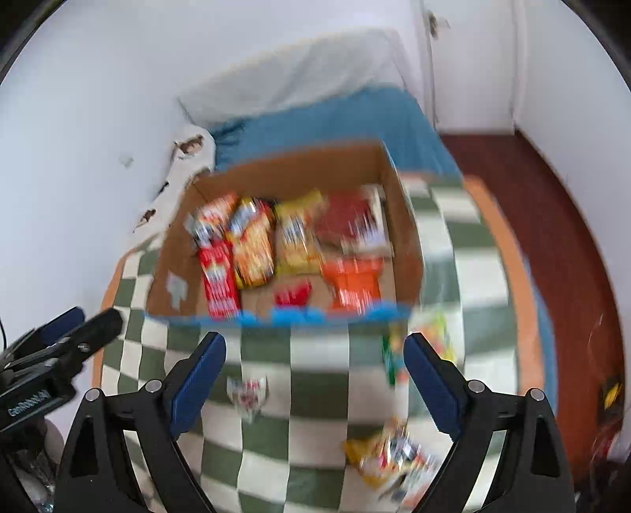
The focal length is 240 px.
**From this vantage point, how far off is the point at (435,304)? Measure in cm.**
The camera is 29.6 cm from the point at (435,304).

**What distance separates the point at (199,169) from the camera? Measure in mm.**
1212 mm or so.

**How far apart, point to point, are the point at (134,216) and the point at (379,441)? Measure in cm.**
~141.1 cm

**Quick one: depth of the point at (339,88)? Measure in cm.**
It's about 128.5 cm away.

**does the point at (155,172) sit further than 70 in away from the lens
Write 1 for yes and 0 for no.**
0

